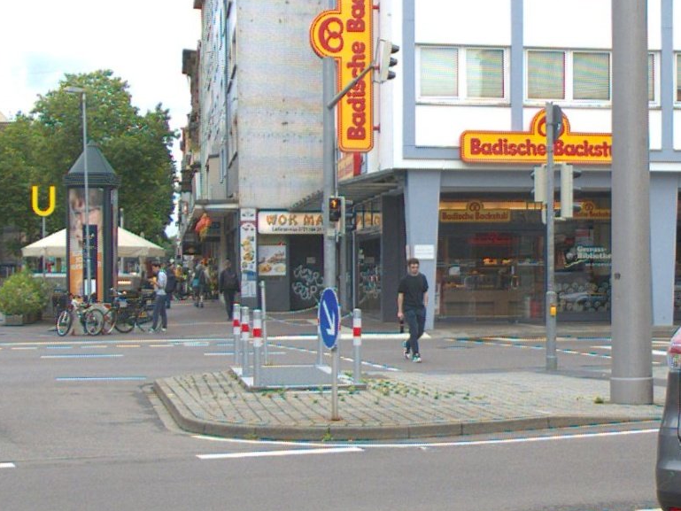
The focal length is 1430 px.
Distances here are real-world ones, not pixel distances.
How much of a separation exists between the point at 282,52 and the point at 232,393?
31.9 meters

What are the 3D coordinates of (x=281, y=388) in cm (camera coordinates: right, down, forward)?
(-74, 160, 1815)

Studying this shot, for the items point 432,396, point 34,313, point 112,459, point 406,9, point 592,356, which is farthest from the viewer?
point 34,313

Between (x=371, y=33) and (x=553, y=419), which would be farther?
(x=371, y=33)

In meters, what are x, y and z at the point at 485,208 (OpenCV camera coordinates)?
(3.96, -1.23, 38.91)

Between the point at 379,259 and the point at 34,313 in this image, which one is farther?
the point at 34,313

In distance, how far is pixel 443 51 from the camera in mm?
35001

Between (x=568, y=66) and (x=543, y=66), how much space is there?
25.3 inches

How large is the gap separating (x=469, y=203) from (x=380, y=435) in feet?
83.6

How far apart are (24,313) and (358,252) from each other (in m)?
10.5

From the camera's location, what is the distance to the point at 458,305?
43.4 meters

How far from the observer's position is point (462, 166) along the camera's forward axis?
3486 cm

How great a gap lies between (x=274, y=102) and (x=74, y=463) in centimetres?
3734

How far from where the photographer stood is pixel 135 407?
1766 centimetres

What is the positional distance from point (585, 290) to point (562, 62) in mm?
9935

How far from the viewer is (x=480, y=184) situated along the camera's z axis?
35.4m

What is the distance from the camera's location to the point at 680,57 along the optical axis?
117 ft

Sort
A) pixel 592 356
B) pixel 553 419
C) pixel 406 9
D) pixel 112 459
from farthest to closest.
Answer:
pixel 406 9, pixel 592 356, pixel 553 419, pixel 112 459

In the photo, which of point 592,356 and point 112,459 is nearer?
point 112,459

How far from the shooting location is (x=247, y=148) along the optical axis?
48.6 m

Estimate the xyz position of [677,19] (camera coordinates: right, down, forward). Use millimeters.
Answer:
(8506, -5700, 35591)

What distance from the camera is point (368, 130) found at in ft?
121

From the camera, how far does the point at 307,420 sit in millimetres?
14429
